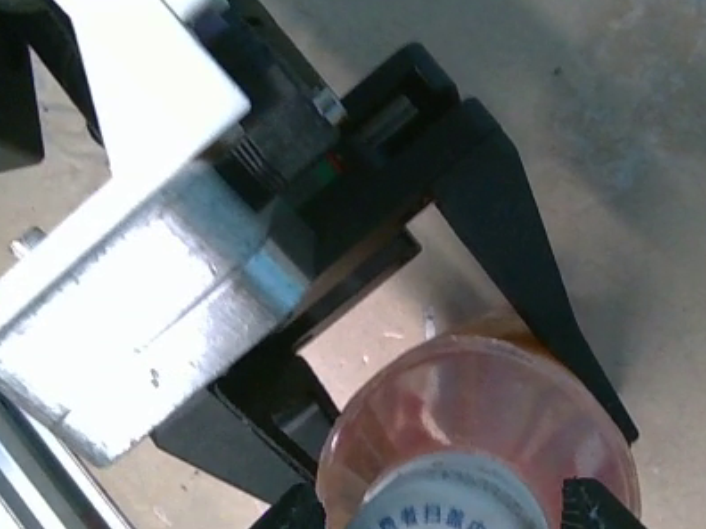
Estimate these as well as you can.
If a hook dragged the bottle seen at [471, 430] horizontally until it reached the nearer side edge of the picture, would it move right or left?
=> right
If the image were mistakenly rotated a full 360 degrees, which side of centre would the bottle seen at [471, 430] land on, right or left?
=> right
